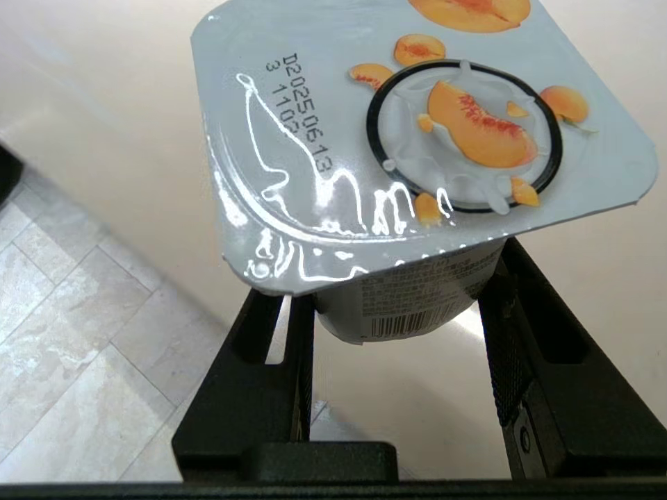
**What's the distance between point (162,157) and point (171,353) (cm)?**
110.1 centimeters

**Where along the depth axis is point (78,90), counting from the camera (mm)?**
421 millimeters

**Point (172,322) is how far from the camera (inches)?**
54.0 inches

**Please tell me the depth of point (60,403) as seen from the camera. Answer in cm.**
136.7 centimeters

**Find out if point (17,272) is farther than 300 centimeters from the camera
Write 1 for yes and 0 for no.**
0

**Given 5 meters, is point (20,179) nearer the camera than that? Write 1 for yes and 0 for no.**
1

